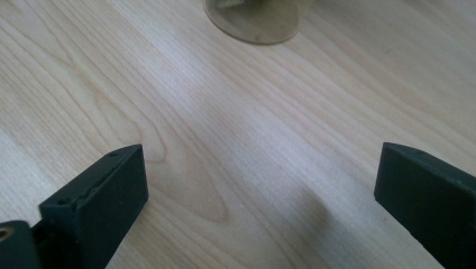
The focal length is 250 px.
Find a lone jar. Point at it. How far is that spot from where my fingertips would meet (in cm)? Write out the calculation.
Where the fingertips would meet: pixel (256, 148), depth: about 11.2 cm
Lone jar: pixel (255, 19), depth: about 14.9 cm
Forward = object depth - fingertip depth = 14.9 - 11.2 = 3.7 cm
Right of the fingertips: about 0.2 cm
Down from the fingertips: about -7.7 cm
Straight-line distance = sqrt(forward^2 + right^2 + down^2) = sqrt(3.7^2 + 0.2^2 + (-7.7)^2) = 8.5 cm
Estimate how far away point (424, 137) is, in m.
0.138
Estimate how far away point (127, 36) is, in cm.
12.9
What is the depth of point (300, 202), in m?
0.110
